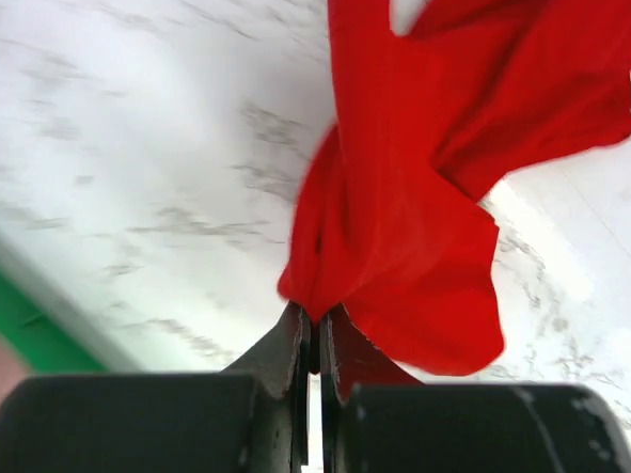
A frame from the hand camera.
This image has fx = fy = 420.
Q1. Work out how far the spot at (226,2) is from the camera's viewpoint. A rough figure will do. Write numbers in words.
A1. thirty-two centimetres

Q2. camera to the spot at (494,271) distance pls
A rough figure will do. Write numbers in words.
A2. thirty-five centimetres

Q3. Give the depth of the spot at (421,292) relative to the camera. A rough figure will do. Write numbers in words.
A3. thirty-two centimetres

